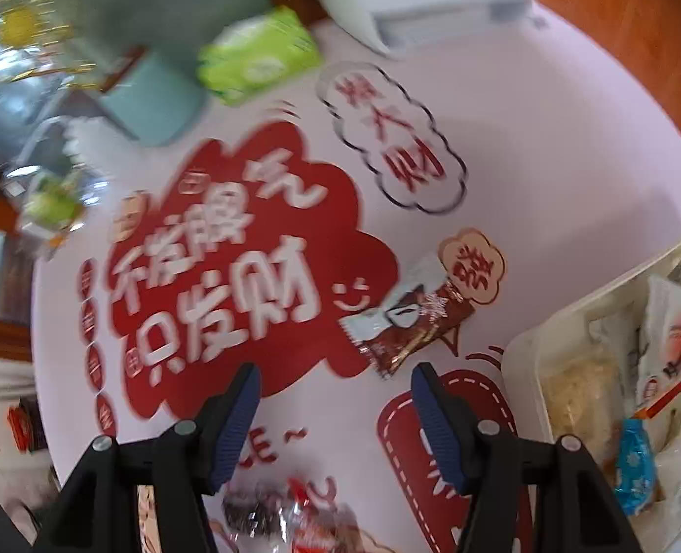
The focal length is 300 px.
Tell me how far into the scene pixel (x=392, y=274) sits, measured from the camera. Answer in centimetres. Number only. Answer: 22
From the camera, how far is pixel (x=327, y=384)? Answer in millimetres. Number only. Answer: 208
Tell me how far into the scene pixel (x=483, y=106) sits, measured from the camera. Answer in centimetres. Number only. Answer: 23
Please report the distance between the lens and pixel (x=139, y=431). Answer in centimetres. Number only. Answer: 24
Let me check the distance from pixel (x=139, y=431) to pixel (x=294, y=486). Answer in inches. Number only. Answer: 7
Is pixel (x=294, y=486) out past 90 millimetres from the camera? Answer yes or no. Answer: yes
